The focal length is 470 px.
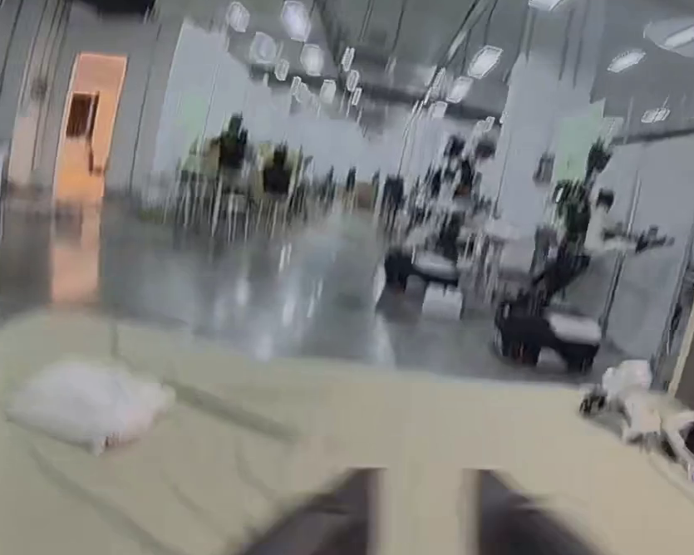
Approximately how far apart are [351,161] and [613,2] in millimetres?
5362

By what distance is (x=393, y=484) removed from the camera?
0.734 meters

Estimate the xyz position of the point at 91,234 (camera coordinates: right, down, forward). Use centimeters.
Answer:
(-270.8, -43.9, 454.3)

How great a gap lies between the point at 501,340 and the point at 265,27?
6.554 meters

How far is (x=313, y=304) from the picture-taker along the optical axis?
3.514m

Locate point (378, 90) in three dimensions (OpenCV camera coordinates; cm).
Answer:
(46.8, -320.3, 768.9)

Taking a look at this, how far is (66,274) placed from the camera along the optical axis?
10.198ft

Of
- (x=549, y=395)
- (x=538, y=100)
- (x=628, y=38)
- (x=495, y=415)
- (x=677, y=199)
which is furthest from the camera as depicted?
(x=628, y=38)

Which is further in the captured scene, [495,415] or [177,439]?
[495,415]

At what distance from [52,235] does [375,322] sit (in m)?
3.377

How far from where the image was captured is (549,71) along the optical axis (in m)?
5.828

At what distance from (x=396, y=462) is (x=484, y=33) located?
26.251 ft

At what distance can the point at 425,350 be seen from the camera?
2875 millimetres

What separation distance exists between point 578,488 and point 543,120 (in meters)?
6.227

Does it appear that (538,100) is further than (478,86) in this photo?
No

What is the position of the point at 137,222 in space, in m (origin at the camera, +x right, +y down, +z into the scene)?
(-2.696, -0.692, 5.696)

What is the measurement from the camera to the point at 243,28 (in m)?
6.975

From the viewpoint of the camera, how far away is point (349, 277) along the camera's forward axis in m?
4.646

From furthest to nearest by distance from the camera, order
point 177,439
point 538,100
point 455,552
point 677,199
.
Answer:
point 538,100
point 677,199
point 177,439
point 455,552

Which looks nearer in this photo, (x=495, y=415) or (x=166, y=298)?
(x=495, y=415)

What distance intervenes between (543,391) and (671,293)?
2121 millimetres

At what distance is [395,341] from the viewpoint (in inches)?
117.22

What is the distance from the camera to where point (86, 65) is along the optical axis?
6.416m
